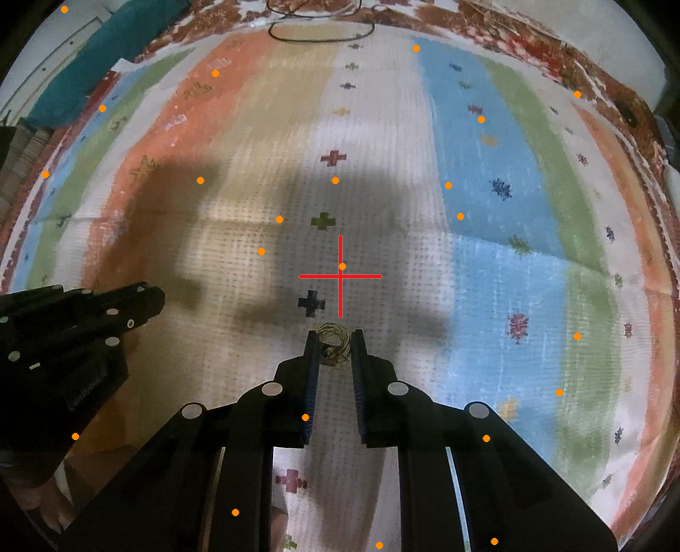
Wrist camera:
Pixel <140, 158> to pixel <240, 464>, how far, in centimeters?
Looks like 29.3cm.
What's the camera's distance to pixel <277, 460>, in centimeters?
Roughly 12.7cm.
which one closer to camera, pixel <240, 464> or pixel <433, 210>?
Pixel <240, 464> is the nearer one.
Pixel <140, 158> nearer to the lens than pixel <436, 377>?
Nope.
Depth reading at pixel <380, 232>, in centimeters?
Maybe 16.6cm.
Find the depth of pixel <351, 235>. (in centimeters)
Somewhere near 16.7cm.
